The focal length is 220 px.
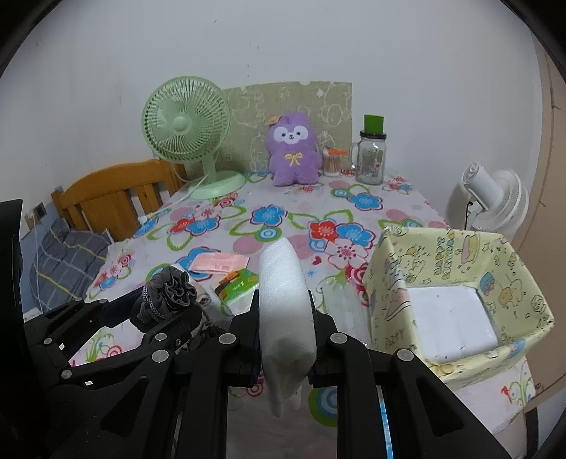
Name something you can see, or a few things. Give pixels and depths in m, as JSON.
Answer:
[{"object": "swab cup", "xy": [332, 166], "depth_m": 0.578}, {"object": "purple plush", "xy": [293, 155], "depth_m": 0.524}, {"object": "jar", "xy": [370, 159], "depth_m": 0.497}, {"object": "green packet", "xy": [237, 286], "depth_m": 0.236}, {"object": "white folded tissue", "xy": [287, 299], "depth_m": 0.084}, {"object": "pink packet", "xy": [219, 263], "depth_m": 0.323}]

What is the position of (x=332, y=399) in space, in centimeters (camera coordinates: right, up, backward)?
(4.9, -14.9, -16.3)

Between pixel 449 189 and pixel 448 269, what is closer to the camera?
pixel 448 269

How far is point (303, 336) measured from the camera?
2.83 inches

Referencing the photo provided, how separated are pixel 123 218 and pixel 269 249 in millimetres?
964

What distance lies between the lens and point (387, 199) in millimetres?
469

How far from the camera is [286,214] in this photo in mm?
438

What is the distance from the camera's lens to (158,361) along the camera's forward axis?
2.39 inches

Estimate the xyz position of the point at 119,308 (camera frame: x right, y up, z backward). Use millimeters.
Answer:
(-122, -50, -126)

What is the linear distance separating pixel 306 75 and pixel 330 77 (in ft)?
0.22

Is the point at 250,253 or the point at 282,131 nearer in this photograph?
the point at 250,253

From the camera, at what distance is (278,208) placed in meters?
0.46

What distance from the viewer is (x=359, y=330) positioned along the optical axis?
0.22 meters

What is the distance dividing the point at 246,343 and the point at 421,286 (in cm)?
25.0

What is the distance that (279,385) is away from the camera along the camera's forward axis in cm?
7.8

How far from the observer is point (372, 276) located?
0.23 metres

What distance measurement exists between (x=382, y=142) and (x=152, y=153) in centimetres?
75.0

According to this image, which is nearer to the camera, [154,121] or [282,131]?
[154,121]
